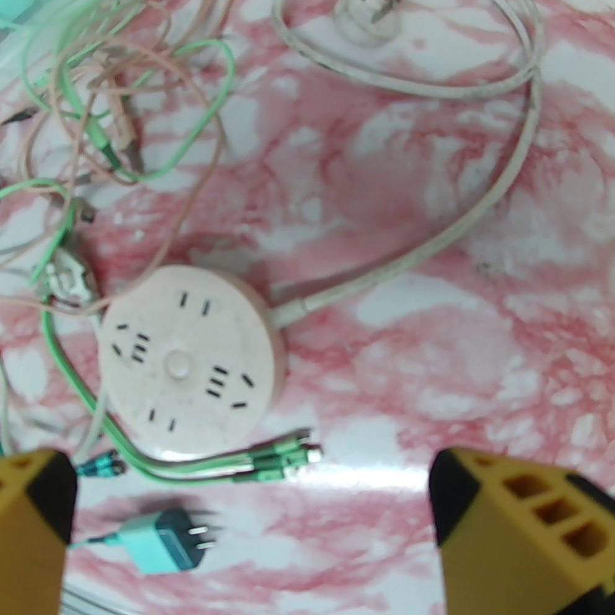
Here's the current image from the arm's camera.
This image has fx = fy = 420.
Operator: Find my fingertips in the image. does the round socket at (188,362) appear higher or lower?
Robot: higher
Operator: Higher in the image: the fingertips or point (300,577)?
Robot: the fingertips
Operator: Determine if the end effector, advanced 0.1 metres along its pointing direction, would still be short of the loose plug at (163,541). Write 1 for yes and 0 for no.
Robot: 0
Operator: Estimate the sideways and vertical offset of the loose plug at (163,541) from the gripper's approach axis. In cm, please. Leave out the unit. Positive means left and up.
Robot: (5.7, -15.3)
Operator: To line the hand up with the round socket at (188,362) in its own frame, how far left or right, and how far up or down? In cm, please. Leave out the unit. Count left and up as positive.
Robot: (3.4, -4.4)
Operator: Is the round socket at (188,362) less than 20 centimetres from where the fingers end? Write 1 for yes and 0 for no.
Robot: 1
